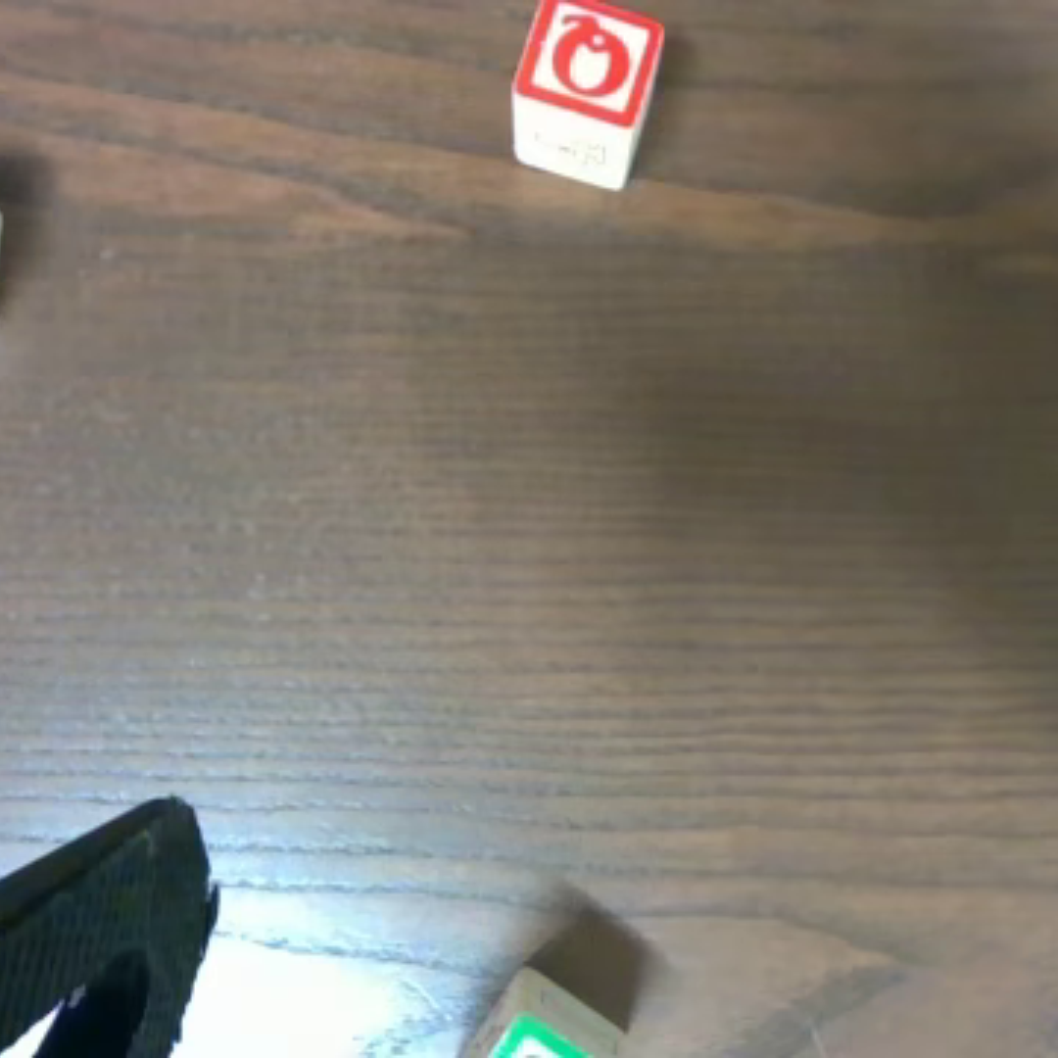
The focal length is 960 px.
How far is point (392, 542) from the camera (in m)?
0.229
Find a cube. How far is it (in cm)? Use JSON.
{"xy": [589, 60], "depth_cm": 22.1}
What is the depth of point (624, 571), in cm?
23.5
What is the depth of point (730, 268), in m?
0.250
